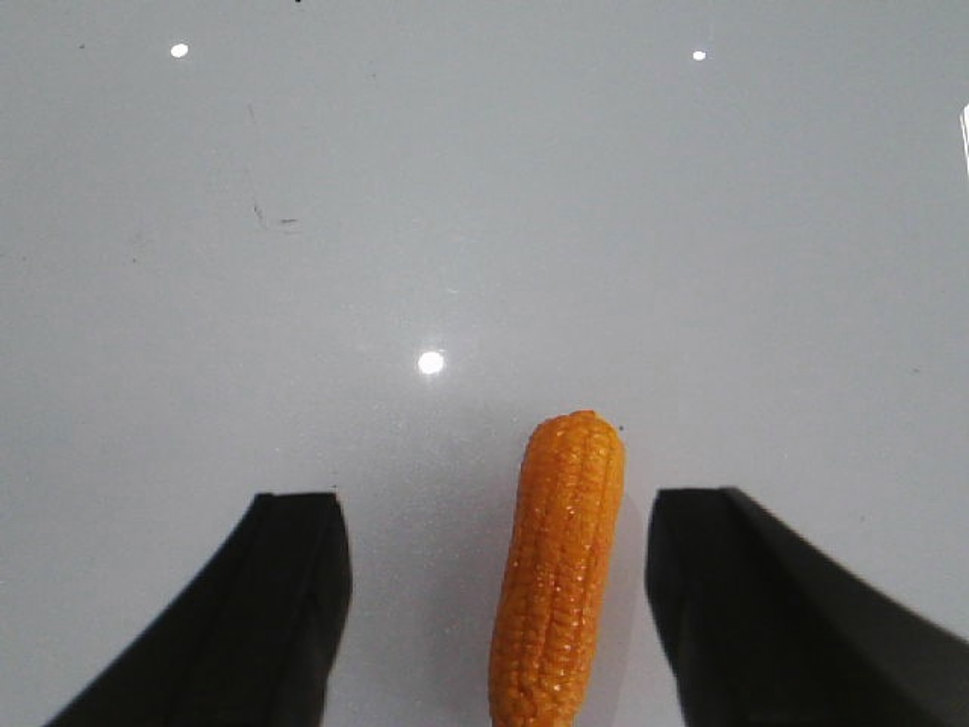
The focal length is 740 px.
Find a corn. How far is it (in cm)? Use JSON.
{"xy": [570, 485], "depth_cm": 30.1}
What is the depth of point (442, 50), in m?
0.527
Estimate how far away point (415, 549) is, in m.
0.341
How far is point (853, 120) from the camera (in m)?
0.459
